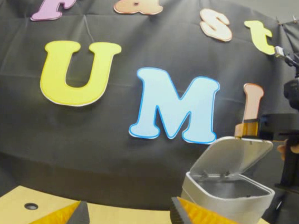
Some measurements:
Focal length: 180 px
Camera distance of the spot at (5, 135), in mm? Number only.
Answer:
429
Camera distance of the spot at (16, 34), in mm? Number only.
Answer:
436
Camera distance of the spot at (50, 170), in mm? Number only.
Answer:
463
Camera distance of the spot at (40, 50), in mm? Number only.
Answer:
459
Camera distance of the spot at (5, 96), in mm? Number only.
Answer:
432
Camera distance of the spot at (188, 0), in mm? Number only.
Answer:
535
